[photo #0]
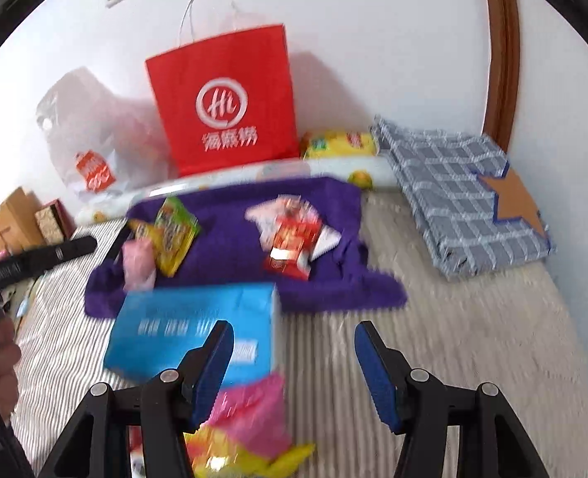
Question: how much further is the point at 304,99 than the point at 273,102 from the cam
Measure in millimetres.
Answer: approximately 104 mm

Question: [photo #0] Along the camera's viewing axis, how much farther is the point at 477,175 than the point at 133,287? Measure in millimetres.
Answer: approximately 83 mm

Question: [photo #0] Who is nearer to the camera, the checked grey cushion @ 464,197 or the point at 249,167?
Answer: the checked grey cushion @ 464,197

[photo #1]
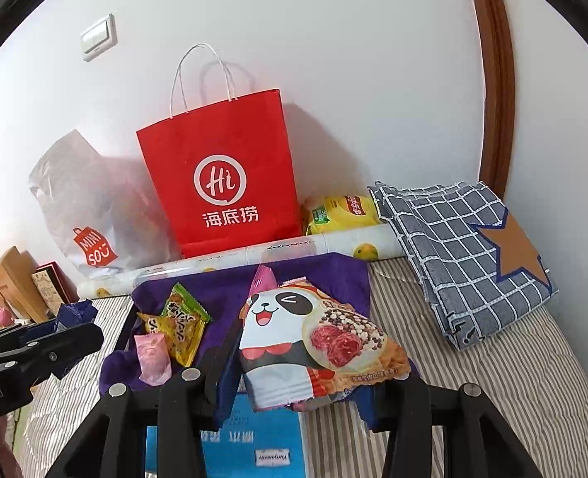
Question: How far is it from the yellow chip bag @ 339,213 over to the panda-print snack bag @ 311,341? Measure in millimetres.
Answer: approximately 392 mm

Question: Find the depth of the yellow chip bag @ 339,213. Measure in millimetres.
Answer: approximately 456 mm

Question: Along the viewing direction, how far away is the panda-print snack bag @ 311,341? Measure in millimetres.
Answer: approximately 79 mm

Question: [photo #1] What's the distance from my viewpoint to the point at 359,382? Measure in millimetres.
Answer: approximately 69 mm

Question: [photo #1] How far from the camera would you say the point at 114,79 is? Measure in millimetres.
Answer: approximately 349 mm

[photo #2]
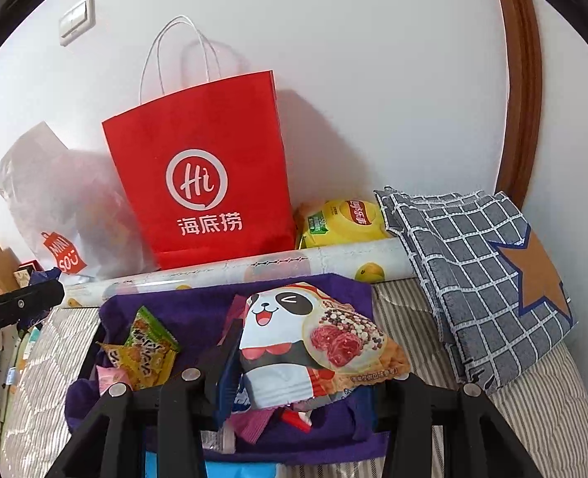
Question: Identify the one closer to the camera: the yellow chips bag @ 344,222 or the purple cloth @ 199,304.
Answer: the purple cloth

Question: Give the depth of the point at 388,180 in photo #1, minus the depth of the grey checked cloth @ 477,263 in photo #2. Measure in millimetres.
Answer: 225 mm

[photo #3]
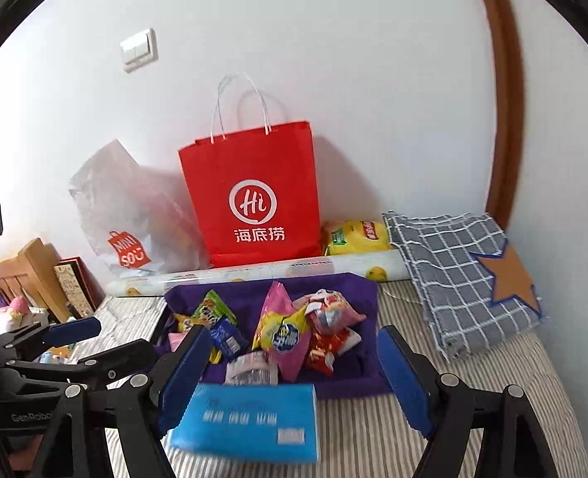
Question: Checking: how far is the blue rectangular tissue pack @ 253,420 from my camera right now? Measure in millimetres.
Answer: approximately 201 mm

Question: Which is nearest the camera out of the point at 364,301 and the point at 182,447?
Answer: the point at 182,447

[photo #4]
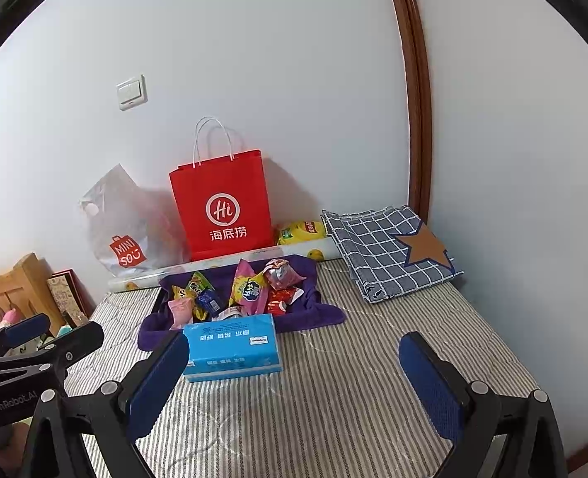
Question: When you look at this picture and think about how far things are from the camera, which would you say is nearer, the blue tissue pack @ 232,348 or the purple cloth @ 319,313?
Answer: the blue tissue pack

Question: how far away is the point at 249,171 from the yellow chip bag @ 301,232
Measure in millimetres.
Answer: approximately 228 mm

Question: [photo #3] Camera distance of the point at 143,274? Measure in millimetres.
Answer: approximately 475 mm

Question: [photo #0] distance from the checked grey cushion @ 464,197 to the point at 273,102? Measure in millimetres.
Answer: approximately 321 mm

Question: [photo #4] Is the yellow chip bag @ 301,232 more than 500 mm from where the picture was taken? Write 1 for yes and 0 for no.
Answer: 1

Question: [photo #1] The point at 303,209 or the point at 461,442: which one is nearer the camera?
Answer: the point at 461,442

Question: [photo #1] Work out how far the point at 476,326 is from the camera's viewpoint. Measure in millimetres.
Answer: approximately 234 mm

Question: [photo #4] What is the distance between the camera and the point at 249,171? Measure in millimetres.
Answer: approximately 565 mm

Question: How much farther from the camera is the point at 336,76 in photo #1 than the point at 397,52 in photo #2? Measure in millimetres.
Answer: 92 mm

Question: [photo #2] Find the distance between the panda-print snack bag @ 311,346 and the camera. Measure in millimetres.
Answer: approximately 78 mm

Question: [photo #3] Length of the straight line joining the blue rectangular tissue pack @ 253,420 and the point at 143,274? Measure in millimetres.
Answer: approximately 407 mm

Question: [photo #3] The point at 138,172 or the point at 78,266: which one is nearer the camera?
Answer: the point at 138,172

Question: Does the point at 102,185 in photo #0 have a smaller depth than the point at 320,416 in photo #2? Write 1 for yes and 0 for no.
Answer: 0

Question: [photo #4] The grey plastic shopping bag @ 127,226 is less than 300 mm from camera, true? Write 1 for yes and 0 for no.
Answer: 0

